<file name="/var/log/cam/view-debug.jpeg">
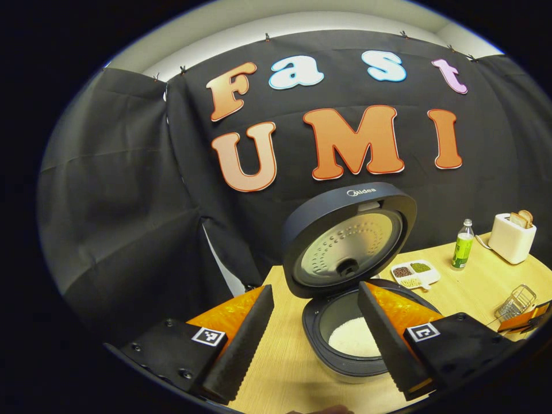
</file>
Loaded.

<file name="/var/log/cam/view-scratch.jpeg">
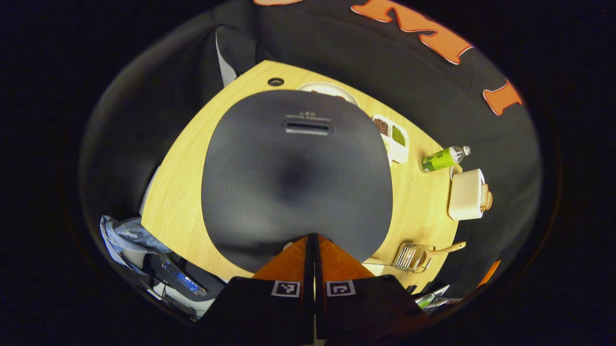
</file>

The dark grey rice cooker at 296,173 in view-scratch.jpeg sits 14.5cm from the camera.
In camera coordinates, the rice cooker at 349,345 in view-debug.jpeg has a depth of 24.7cm.
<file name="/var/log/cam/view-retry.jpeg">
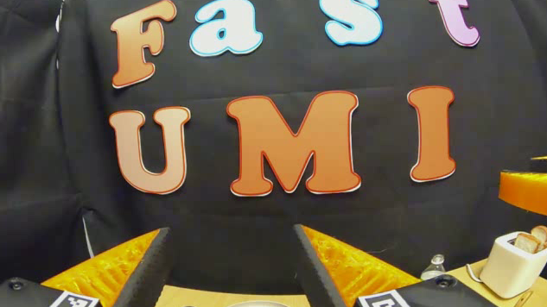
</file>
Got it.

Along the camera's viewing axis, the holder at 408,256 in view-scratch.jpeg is 29.2cm out.
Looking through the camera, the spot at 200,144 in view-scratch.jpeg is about 32.3cm away.
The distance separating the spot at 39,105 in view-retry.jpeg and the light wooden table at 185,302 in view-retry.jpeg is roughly 92.3cm.
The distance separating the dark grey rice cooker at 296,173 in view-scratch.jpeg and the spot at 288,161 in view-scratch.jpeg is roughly 1.5cm.
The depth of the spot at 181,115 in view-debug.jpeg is 80.4cm.
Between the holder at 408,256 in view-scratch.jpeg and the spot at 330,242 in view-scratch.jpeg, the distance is 34.9cm.
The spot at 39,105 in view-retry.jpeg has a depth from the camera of 71.9cm.
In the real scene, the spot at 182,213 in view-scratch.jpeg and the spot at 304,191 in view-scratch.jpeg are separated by 33.2cm, point to point.
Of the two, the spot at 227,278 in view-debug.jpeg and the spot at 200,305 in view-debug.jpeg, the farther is the spot at 227,278 in view-debug.jpeg.
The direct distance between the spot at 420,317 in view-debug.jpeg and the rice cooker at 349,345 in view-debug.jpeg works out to 31.2cm.
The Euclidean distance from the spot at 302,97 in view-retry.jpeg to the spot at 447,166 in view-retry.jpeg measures 46.8cm.
